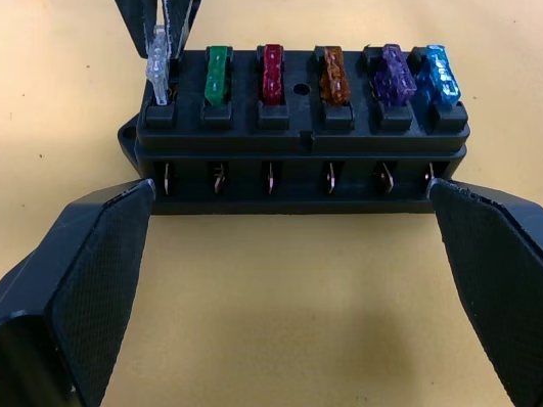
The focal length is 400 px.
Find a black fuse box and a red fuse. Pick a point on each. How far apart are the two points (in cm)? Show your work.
Black fuse box: at (305, 155), depth ≈ 11.2 cm
Red fuse: at (272, 51), depth ≈ 11.7 cm
Difference across the image ≈ 3.2 cm
Depth difference = 11.7 − 11.2 = 0.5 cm
Straight-line distance = √(difference across the image² + depth difference²) = √(3.2² + 0.5²) = 3.2 cm
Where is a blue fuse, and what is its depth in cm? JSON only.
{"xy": [436, 82], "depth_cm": 11.2}
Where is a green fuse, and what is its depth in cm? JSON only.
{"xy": [216, 82], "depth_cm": 11.2}
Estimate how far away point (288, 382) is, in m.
0.095
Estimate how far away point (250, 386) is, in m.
0.095
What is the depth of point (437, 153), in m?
0.113
